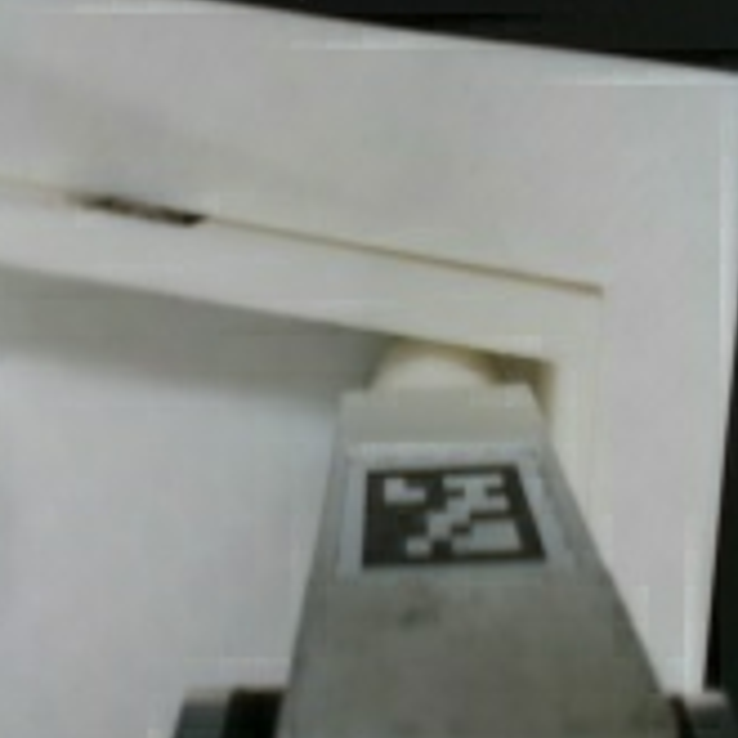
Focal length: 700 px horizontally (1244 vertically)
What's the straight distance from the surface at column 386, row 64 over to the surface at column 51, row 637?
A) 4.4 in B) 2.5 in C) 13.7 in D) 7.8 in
A)
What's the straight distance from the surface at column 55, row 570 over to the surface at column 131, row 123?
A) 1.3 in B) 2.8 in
B)
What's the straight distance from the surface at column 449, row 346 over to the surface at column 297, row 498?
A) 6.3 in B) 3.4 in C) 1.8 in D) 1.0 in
C)
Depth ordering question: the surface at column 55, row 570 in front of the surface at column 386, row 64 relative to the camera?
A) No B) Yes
A)
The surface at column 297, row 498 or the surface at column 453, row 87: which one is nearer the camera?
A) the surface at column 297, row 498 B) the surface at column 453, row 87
B)
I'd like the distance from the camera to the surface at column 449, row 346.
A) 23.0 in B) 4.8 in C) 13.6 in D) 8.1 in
B)
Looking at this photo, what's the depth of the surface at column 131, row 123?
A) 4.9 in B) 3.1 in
A)
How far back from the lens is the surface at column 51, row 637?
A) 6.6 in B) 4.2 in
A)
